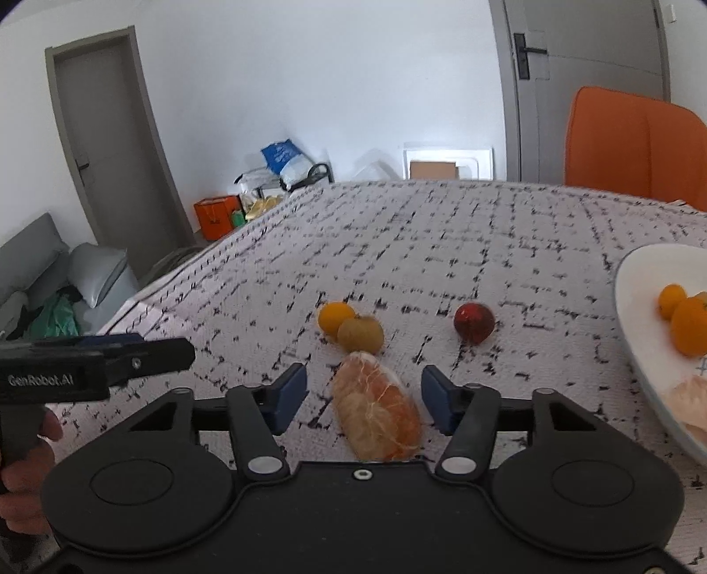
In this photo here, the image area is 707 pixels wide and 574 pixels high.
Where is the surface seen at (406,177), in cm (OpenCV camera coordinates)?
(22.9, -60.8, 167.0)

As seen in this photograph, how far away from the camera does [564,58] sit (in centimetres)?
98.9

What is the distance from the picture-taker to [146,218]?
216.6 cm

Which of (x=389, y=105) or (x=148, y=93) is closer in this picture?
(x=389, y=105)

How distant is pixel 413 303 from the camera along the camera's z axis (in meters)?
0.228

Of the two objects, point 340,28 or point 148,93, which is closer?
point 340,28

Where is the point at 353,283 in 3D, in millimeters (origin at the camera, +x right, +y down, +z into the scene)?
(-7, -6, 257)

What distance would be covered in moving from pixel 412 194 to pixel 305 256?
18.6 centimetres

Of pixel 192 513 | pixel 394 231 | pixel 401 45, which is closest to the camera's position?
pixel 192 513

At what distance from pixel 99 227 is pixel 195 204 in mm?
839

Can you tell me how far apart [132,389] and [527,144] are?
167.7 cm

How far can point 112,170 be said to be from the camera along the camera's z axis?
1793 mm

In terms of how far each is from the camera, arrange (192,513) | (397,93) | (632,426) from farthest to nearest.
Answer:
1. (397,93)
2. (632,426)
3. (192,513)

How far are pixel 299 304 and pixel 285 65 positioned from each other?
190.4cm

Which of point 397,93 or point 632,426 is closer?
point 632,426

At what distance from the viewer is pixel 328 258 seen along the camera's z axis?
0.991ft

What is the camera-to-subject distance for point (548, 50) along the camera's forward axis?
3.294ft

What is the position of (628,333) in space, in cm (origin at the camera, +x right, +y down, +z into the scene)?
(12.9, 2.0, 12.1)

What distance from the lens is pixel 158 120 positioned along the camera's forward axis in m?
2.113

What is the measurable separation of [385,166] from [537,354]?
1.728m

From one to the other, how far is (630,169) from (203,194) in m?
2.748

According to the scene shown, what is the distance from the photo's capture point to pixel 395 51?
1.320 metres

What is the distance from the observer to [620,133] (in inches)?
18.02
